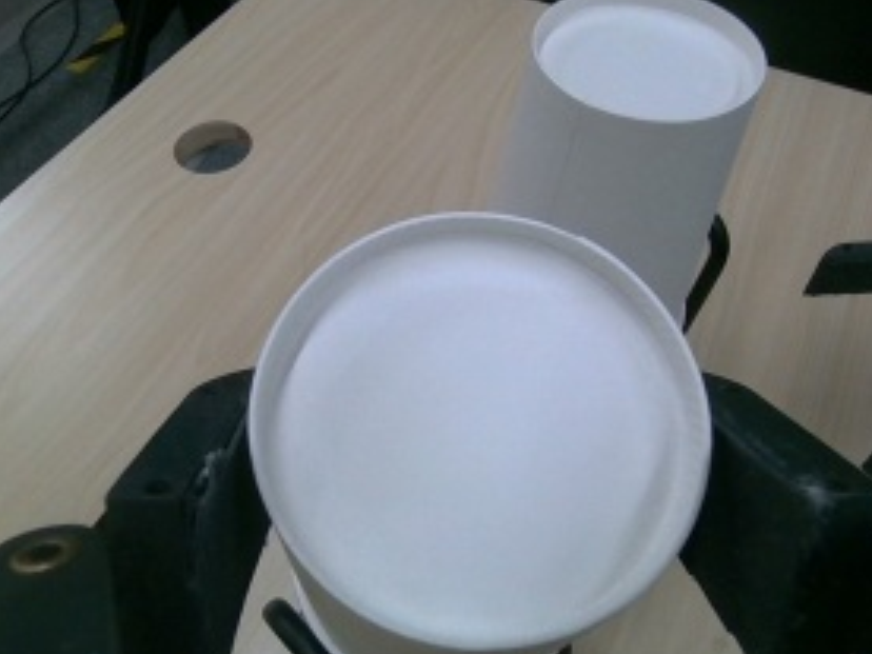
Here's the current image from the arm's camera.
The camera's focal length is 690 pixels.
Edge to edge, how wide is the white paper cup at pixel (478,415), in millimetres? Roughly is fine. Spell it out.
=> fifty-five millimetres
